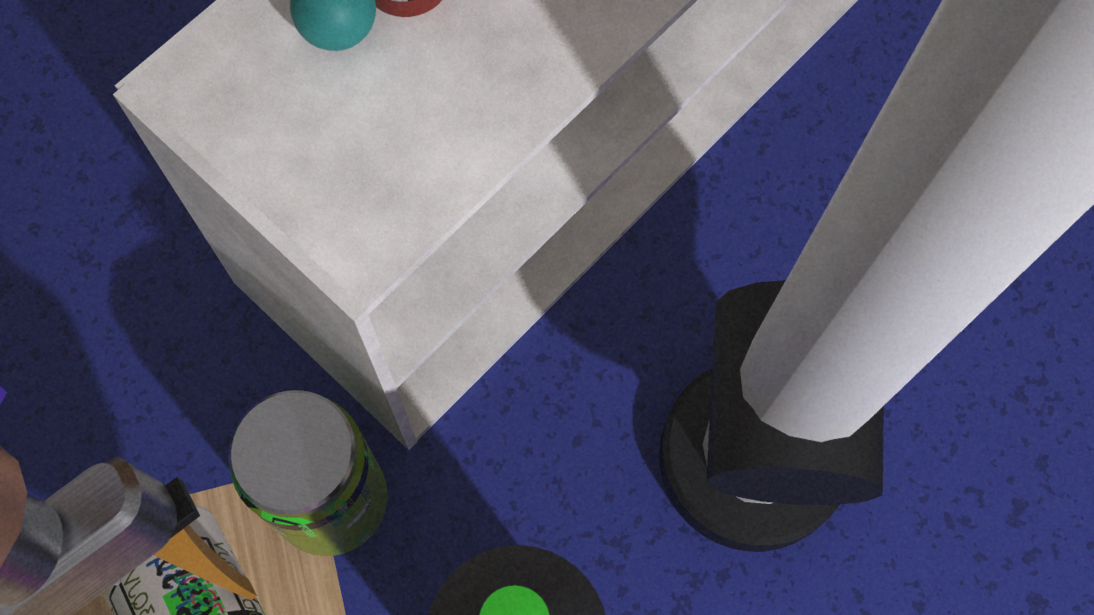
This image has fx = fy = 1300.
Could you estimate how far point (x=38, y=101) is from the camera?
38.3 inches
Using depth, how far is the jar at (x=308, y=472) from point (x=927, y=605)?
16.5 inches
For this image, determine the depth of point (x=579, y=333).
36.1 inches
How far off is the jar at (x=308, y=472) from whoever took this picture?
28.8 inches
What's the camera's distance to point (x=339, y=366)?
32.1 inches
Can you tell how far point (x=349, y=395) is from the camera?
35.4 inches
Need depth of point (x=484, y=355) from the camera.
35.5 inches
